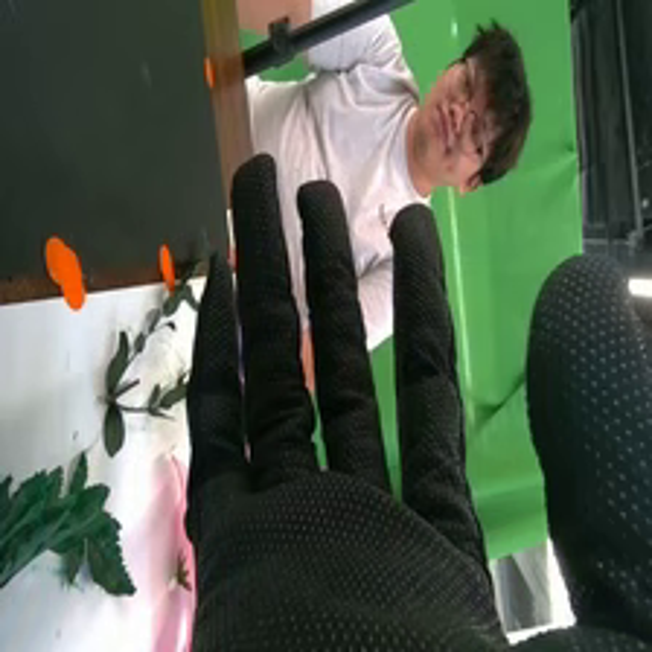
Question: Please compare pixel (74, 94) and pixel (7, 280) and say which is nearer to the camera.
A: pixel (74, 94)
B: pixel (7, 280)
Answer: B

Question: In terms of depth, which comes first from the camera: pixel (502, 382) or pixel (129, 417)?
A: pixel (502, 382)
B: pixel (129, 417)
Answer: B

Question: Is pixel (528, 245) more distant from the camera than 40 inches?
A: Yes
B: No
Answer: A

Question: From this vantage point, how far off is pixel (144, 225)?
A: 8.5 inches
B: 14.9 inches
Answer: A

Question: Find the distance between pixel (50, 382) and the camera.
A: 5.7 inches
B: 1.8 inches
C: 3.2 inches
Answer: A

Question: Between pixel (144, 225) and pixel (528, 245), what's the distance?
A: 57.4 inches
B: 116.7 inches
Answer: A

